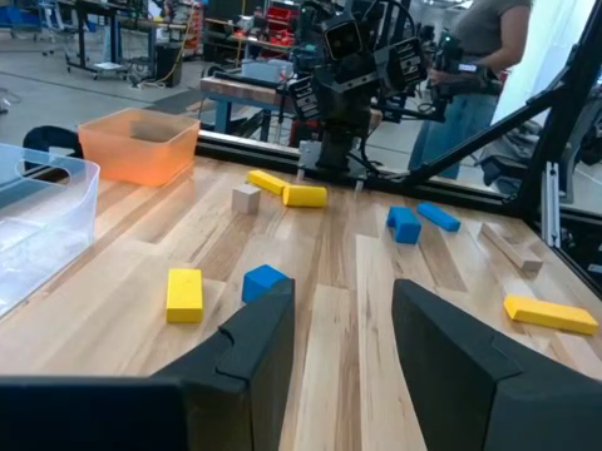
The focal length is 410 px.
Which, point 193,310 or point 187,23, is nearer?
point 193,310

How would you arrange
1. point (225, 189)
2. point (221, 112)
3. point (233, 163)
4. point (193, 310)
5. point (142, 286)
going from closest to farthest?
point (193, 310) < point (142, 286) < point (225, 189) < point (233, 163) < point (221, 112)

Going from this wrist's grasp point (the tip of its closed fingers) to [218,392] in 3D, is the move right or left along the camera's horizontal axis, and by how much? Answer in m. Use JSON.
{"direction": "left", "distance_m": 0.022}

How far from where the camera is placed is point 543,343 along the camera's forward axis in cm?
39.4

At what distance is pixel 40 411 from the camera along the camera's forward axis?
0.04 meters

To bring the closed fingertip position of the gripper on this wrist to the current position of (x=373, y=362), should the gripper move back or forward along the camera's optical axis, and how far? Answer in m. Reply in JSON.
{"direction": "forward", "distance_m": 0.226}

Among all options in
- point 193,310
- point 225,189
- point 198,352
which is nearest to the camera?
point 198,352

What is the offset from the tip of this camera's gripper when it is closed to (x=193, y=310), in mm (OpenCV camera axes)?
(-102, 50, 230)

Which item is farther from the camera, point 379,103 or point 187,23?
point 187,23

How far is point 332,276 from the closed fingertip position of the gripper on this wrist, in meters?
0.34

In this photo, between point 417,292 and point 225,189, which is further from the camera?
point 225,189

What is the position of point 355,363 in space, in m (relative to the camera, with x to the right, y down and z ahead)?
(0.045, 0.114, 0.330)

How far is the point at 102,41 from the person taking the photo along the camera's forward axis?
519.3 centimetres

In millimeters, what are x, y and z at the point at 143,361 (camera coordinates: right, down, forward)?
(-114, 99, 297)

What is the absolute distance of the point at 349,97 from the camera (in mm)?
566

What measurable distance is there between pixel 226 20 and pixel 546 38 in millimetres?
3136

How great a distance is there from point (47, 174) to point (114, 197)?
0.277ft

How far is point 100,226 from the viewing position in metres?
0.46

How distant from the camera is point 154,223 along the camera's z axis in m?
0.49

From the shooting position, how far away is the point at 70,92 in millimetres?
4704

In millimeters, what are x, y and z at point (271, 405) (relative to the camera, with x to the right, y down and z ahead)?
(-5, 32, 72)

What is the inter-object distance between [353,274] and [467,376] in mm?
393

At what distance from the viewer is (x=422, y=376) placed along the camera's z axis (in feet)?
0.28

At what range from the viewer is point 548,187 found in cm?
67.1

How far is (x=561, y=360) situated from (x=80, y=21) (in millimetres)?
5801

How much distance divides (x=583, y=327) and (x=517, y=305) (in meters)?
0.07

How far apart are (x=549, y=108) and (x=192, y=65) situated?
18.975 feet
